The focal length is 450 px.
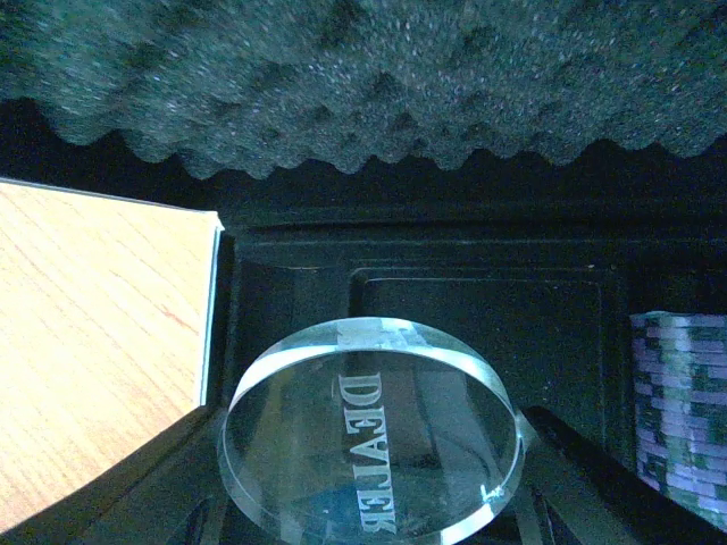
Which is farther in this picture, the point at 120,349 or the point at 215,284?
the point at 120,349

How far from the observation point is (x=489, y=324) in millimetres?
171

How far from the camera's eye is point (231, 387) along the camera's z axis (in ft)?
0.57

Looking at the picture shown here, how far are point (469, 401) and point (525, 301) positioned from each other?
3.65 inches

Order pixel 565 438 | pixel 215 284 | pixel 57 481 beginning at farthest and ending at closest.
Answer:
pixel 57 481 → pixel 215 284 → pixel 565 438

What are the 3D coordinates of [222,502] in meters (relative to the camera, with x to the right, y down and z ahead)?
(-0.030, 0.048, 0.092)

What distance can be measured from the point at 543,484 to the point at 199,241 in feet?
0.61

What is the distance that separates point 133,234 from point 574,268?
0.21 m

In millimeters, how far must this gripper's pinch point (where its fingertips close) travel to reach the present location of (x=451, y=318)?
87

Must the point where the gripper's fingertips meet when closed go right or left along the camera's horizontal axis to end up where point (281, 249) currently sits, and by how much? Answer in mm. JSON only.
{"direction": "left", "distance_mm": 33}

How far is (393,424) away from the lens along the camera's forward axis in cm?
8.7

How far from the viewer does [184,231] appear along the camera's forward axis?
8.69 inches

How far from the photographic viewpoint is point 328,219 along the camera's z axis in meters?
0.16

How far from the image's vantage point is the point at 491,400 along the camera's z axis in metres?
0.09

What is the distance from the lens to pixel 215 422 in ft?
0.29

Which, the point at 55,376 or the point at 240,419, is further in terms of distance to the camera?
the point at 55,376

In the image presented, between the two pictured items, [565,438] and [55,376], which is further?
[55,376]

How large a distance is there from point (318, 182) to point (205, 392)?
90 millimetres

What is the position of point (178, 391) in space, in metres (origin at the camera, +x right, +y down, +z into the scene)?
(-0.087, 0.056, 0.207)

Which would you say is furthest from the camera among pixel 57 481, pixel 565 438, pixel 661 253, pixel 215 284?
pixel 57 481

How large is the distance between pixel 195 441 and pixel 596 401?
13.5 centimetres

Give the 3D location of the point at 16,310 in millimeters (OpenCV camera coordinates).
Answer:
(-189, 21, 239)

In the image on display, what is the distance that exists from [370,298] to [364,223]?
0.122 feet

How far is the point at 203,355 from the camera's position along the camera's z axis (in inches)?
6.74

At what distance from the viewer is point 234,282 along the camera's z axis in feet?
0.59

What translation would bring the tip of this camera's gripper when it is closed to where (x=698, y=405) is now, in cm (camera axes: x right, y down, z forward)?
(9.1, 0.3, 2.6)

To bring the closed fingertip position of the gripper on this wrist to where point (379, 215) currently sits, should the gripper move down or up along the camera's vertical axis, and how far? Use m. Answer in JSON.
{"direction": "up", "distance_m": 0.053}
